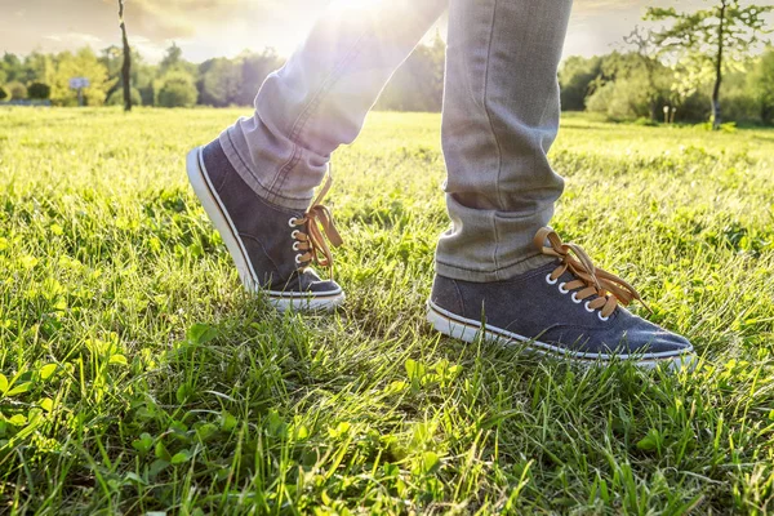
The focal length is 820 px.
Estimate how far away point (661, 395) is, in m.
0.743
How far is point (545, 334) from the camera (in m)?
0.852
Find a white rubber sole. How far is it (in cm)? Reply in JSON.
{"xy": [541, 347], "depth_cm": 84.0}
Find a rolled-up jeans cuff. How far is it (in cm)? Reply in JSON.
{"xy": [490, 274], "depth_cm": 86.0}
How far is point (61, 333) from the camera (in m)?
0.783
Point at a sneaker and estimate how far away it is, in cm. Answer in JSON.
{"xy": [557, 311], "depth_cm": 85.1}
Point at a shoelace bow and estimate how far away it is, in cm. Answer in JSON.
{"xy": [587, 275], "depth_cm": 85.7}
